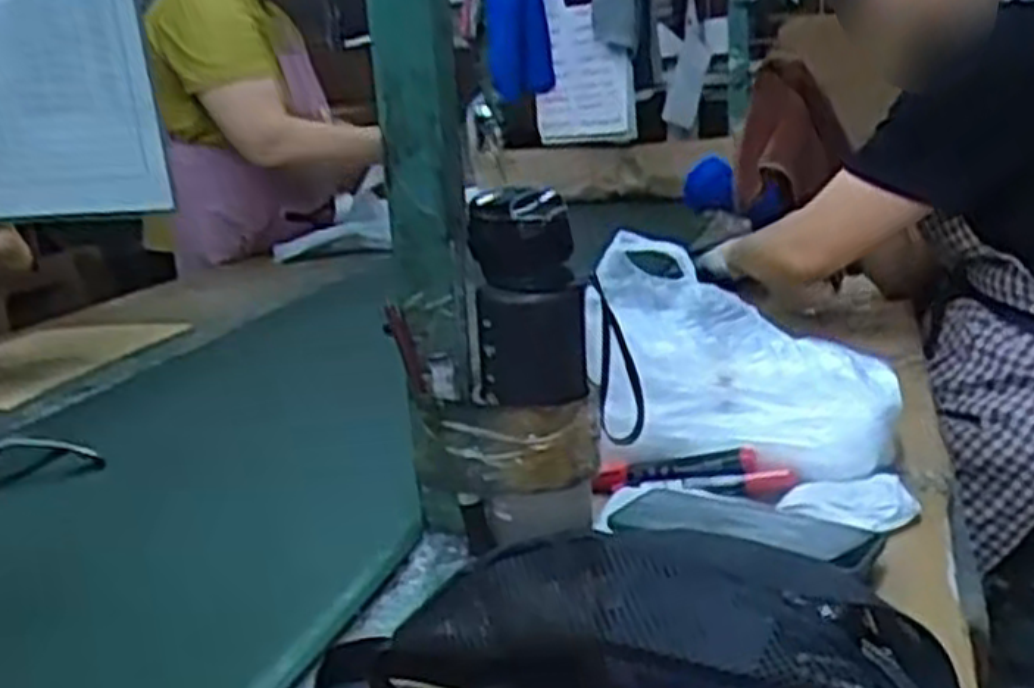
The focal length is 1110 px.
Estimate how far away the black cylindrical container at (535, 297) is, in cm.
69.1
